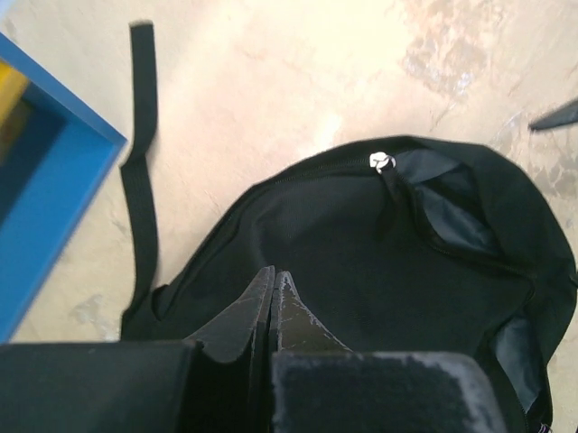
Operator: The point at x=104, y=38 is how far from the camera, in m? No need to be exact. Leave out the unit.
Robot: 0.37
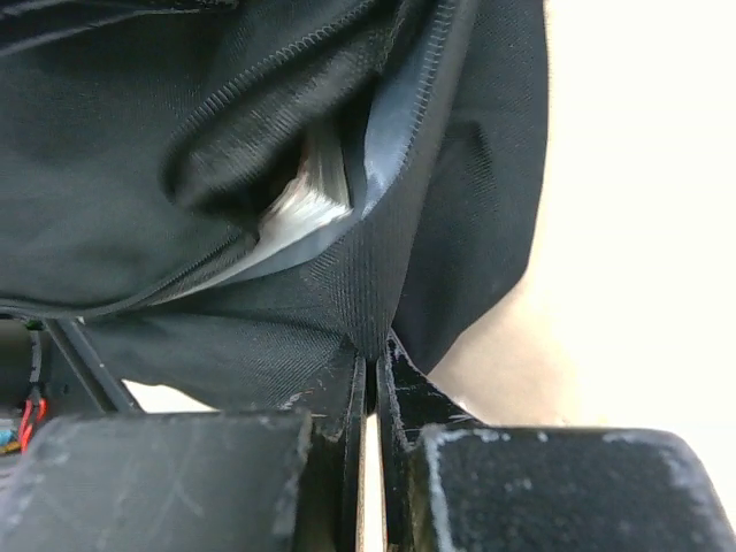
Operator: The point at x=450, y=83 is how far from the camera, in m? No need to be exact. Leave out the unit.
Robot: 0.12
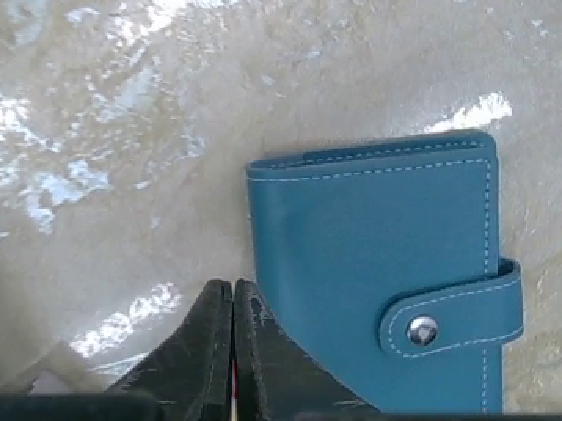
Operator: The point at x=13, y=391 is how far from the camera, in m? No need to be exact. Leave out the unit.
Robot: 0.21
